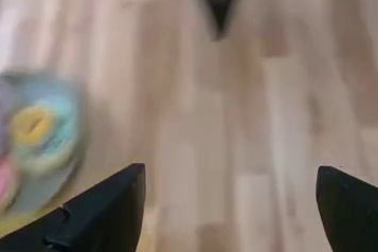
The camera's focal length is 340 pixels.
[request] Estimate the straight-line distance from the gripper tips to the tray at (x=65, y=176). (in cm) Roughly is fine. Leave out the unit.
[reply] 32
